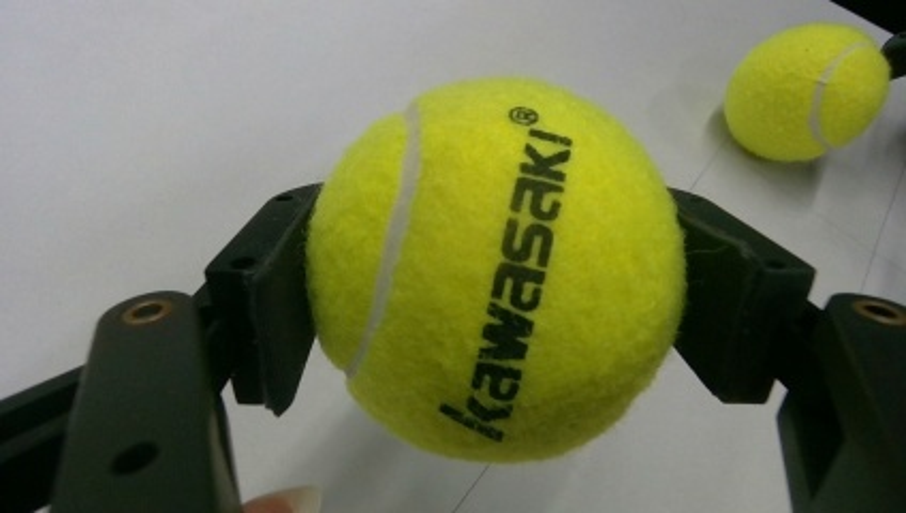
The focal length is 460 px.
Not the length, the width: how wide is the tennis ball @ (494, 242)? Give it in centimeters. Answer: 6.5 centimetres
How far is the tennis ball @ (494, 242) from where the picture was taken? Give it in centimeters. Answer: 6.8 centimetres
